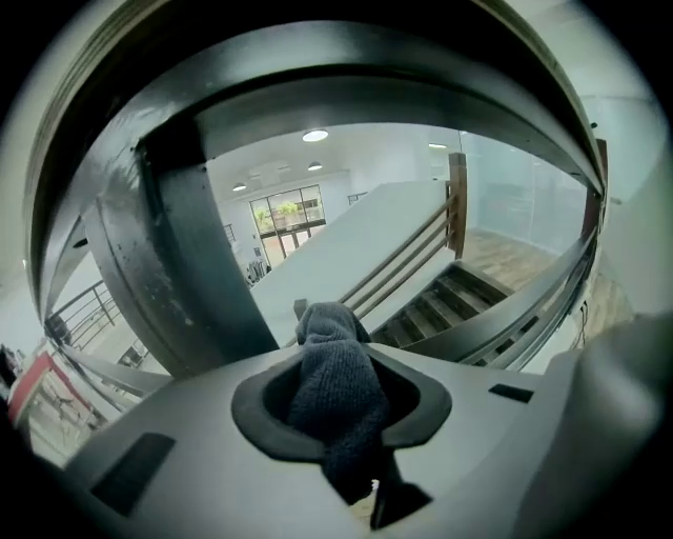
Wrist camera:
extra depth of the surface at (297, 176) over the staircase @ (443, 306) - 14.0 ft.
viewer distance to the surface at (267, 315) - 6.1 ft.
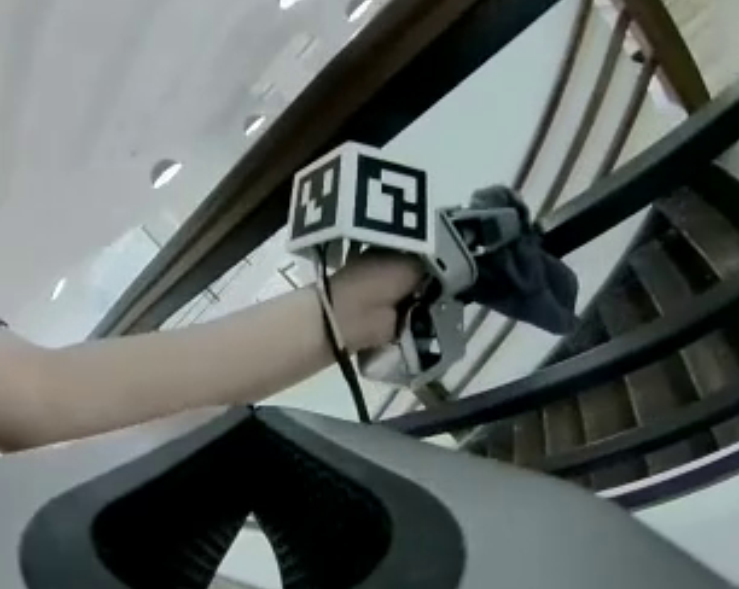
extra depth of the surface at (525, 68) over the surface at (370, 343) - 3.6 ft.
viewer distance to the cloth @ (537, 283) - 1.1 ft.
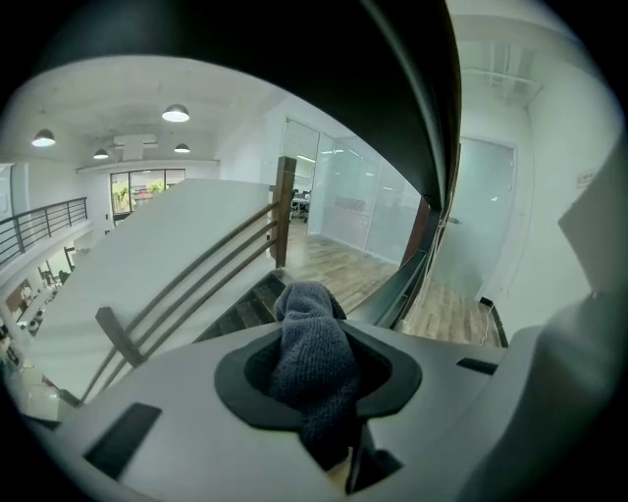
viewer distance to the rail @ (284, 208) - 5.0 ft.
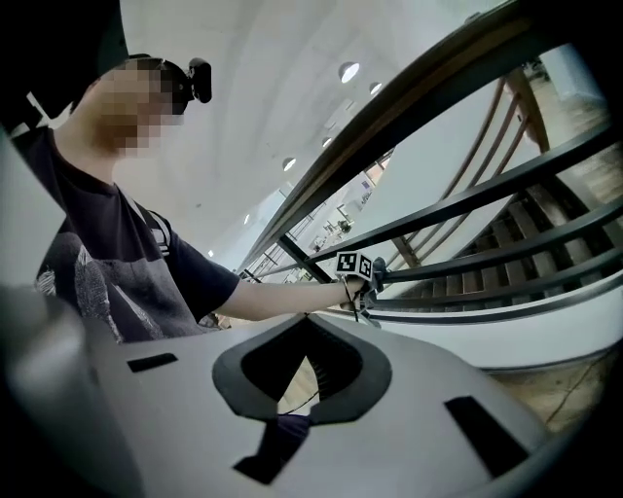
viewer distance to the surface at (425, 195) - 4.5 ft.
